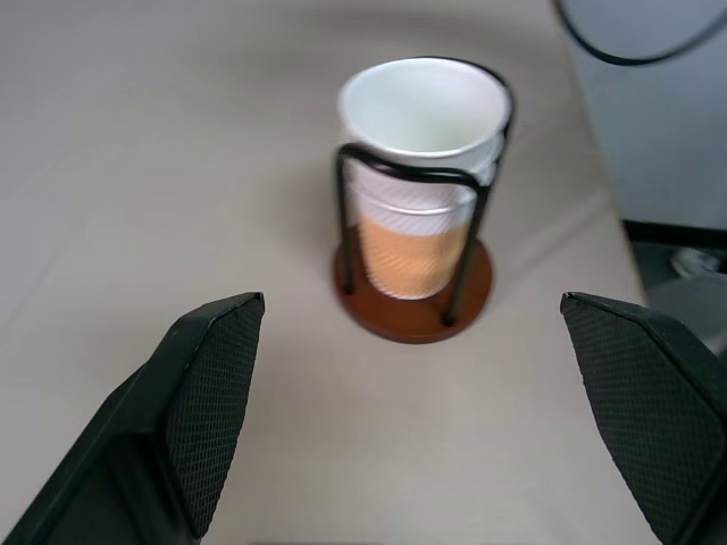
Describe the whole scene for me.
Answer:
White paper cups with a tan band near the bottom sit in a black wire holder on a round reddish-brown base. The holder stands on a pale tabletop, with a dark cable at the top right. Two black gripper fingers with textured pads come in from the lower left and right.
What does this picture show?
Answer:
A gripper's view of white and tan paper cups in a black wire holder with a round brown base, on a light table.
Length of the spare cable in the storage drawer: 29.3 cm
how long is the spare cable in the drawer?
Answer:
29.3 cm
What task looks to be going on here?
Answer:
The open gripper seems to be lining up with the cups or their holder.
Estimate depth: the stacked cups seen at (408, 252). Roughly is fine. Use a full sentence.
Answer:
The stacked cups seen at (408, 252) sit 9 in from the camera.
